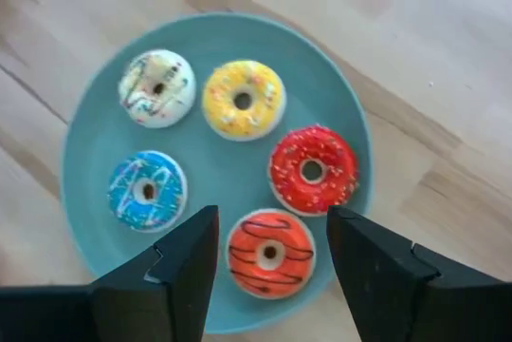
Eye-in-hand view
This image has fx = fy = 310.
Input: If this picture were rotated 90 degrees counterclockwise, which of the blue donut @ (146,190) or the yellow donut @ (244,100) would be further left?
Output: the yellow donut
Input: Reading the image from its left edge, does the white donut @ (157,87) come later than the red donut @ (313,170)?
Output: no
Input: Does a leftward nudge carry the round teal plate @ (90,237) away from the centre or toward the centre of the image?
Output: away from the centre
Input: Would a gripper entering from the right border of the photo reach the round teal plate @ (90,237) sooner than one entering from the left border?
Output: no
Input: From the camera's view, which way would the blue donut @ (146,190) have to be slid to move it away from the gripper, right or left?
Output: left
